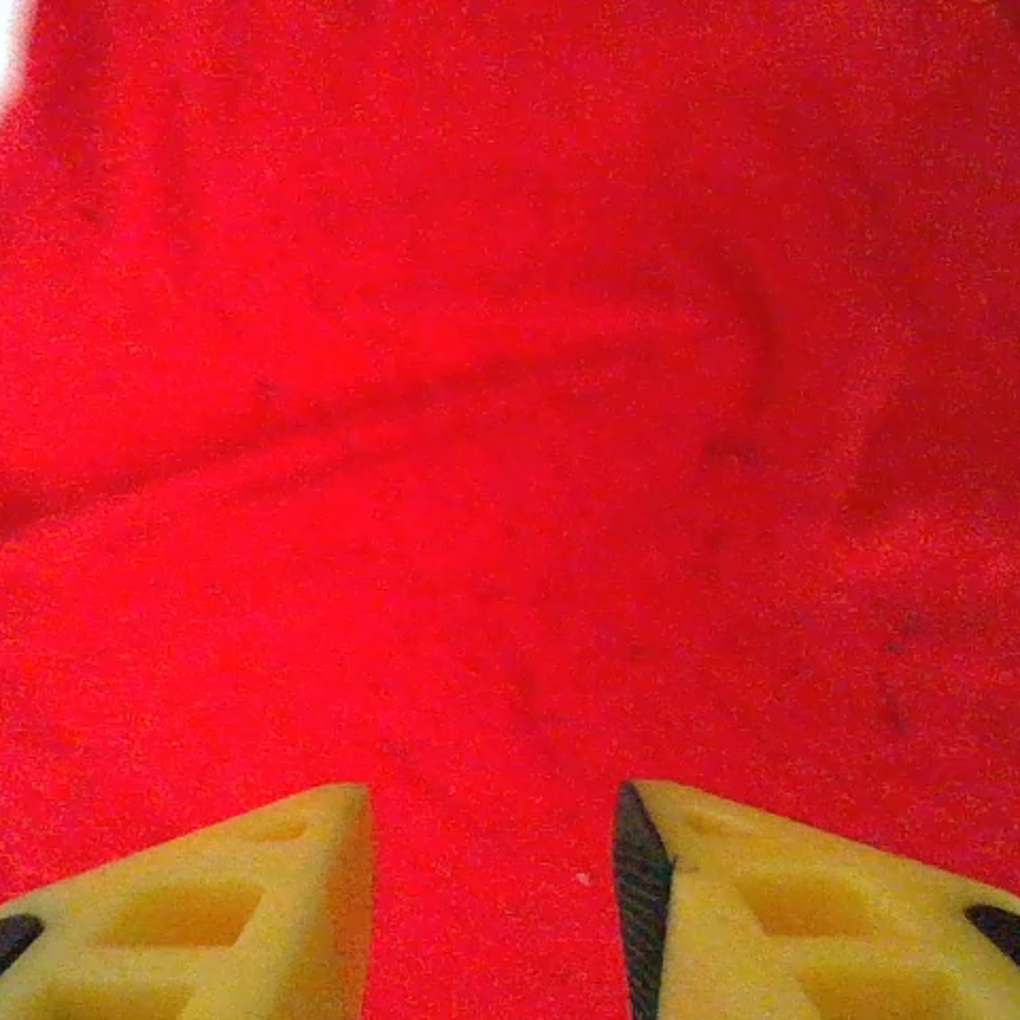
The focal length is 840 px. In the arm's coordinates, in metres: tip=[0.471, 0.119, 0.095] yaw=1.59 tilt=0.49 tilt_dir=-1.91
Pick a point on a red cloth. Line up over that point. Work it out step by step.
Red cloth: pixel (494, 413)
Spot straight below the gripper: (675, 591)
Error right in the image ≈ -0.037 m
Error up in the image ≈ 0.032 m
Image right, in the arm's axes = (cos(yaw), sin(yaw)) = (cos(1.59), sin(1.59)) = (-0.019, 1.000)
Image up, in the arm's axes = (-sin(yaw), cos(yaw)) = (-1.000, -0.019)
Move = error right × image right + error up × image up = -0.037 × (-0.019, 1.000) + 0.032 × (-1.000, -0.019) = (-0.031, -0.038) m
Target = tip + move = (0.471, 0.119) + (-0.031, -0.038) = (0.440, 0.081) m
Length of the move = √((-0.031)² + (-0.038)²) = 0.049 m
Lined up before the move (within 0.02 m)? 0.049 ≥ 0.02, so no
